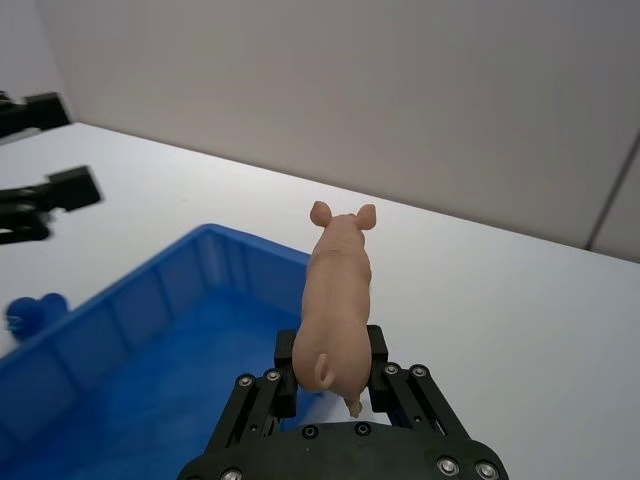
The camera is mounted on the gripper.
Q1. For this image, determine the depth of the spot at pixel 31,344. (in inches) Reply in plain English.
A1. The depth is 10.3 inches.

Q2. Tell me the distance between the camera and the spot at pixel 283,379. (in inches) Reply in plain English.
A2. The depth is 5.8 inches.

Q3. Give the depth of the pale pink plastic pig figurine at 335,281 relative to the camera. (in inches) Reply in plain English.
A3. 6.4 inches from the camera.

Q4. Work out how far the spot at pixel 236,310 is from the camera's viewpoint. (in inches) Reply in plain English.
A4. 14.9 inches from the camera.

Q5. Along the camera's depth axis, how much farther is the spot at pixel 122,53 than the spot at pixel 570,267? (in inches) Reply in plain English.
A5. Estimated 9.1 inches.

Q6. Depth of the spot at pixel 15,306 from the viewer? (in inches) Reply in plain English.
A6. I'd say 12.9 inches.

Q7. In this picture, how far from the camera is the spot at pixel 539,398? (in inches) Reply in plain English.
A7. Around 12.0 inches.

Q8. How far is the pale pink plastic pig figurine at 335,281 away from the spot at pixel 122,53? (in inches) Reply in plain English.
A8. About 27.1 inches.

